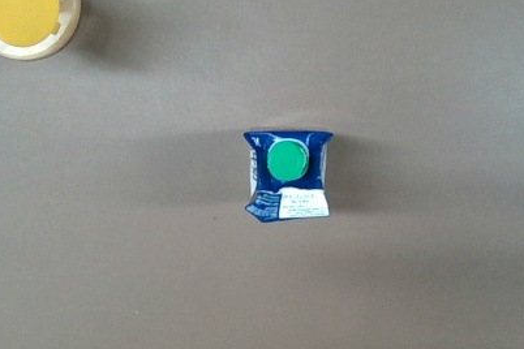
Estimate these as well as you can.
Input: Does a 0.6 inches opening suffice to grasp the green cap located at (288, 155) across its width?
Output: No.
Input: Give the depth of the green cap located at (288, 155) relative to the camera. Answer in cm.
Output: 38.5 centimeters.
